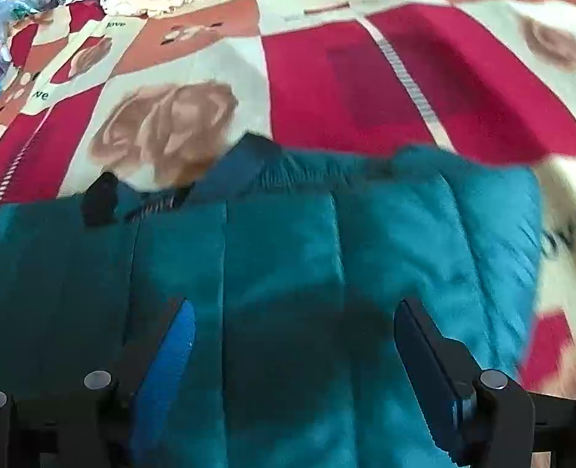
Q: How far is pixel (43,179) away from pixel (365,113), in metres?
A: 0.383 metres
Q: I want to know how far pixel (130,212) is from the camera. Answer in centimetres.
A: 27.3 centimetres
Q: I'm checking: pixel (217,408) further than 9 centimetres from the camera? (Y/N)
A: Y
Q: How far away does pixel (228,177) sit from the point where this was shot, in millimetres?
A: 248 millimetres
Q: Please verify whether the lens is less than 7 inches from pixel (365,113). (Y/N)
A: N
